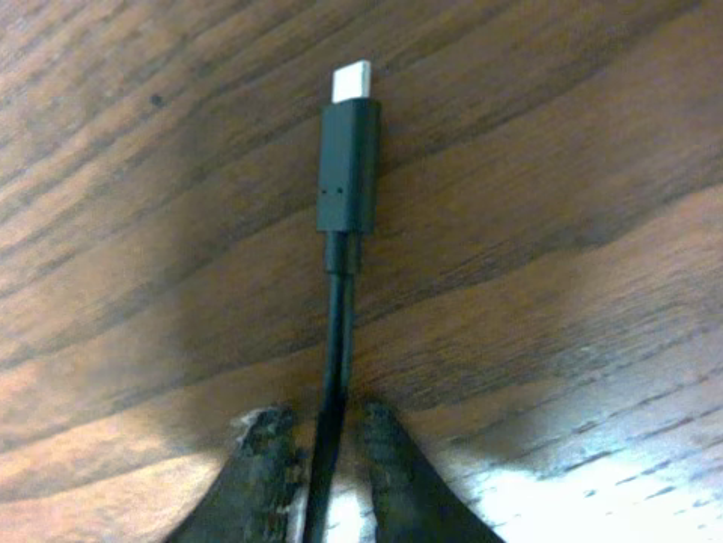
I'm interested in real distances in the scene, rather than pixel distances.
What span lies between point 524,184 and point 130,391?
0.089 metres

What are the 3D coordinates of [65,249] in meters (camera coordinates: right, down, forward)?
(-0.063, -0.005, 0.098)

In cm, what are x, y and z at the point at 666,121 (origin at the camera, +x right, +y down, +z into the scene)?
(4.8, -2.4, 8.3)

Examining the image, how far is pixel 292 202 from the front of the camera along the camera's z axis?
9.1cm

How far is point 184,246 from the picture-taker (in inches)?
3.74

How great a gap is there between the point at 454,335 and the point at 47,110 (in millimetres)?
93

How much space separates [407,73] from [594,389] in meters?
0.064

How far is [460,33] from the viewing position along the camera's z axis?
0.084 metres

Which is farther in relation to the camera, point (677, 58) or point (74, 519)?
point (74, 519)

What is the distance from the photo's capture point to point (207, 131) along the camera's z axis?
91mm

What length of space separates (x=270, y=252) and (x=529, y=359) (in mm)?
51

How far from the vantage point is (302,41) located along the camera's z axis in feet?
0.285

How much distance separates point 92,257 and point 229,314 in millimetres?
32

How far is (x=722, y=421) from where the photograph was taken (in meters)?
0.088

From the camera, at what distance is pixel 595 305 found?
3.46 inches

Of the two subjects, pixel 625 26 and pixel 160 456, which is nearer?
pixel 625 26

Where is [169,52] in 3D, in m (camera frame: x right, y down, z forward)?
(-0.037, -0.042, 0.090)

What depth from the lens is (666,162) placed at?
0.274 ft

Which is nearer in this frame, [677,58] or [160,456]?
[677,58]

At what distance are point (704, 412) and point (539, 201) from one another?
4.5 centimetres

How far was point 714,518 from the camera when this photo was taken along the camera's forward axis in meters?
0.091
